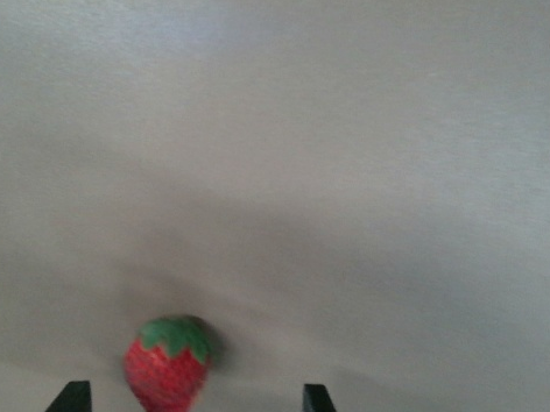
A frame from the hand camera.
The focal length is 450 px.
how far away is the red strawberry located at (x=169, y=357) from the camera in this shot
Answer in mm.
Approx. 156 mm.
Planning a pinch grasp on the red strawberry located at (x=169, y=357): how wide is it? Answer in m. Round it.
Approx. 0.03 m.
